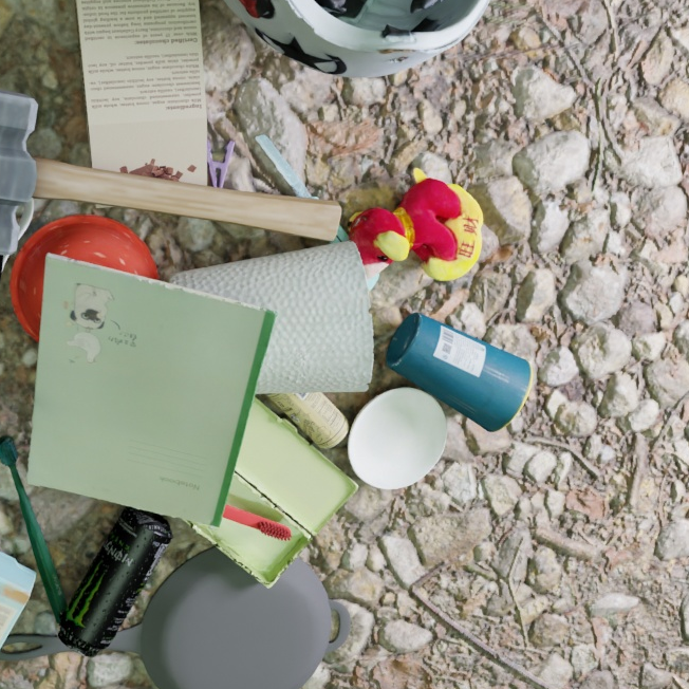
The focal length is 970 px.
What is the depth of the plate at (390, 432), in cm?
93.9
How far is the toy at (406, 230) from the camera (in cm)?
88.0
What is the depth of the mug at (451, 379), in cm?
91.5
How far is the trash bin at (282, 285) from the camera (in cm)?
84.1
